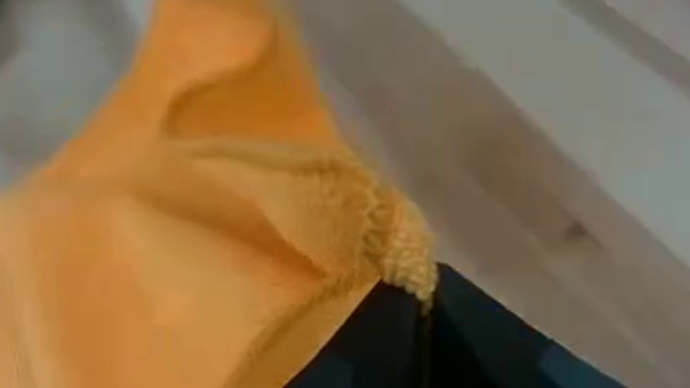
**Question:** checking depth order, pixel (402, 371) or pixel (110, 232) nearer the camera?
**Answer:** pixel (402, 371)

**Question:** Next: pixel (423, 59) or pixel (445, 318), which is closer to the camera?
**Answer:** pixel (445, 318)

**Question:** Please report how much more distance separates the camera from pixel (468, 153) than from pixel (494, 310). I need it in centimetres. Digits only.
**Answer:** 10.6

